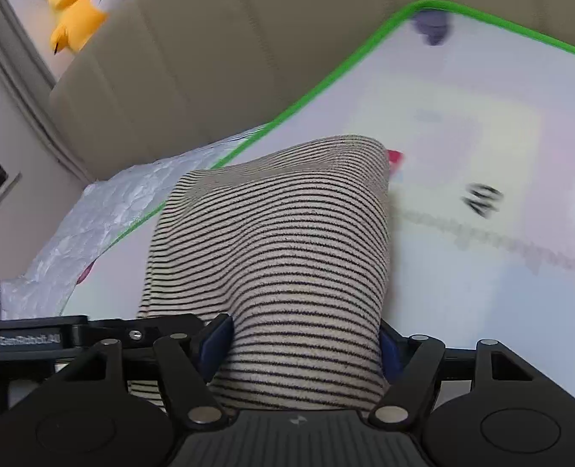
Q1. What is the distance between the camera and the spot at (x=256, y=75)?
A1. approx. 423 mm

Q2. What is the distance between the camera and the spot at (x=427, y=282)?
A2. approx. 172 mm

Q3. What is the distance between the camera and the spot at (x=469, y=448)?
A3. approx. 38 mm

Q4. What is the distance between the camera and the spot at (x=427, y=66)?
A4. approx. 288 mm

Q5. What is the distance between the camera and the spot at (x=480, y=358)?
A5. approx. 74 mm

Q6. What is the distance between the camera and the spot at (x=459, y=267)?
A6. approx. 168 mm

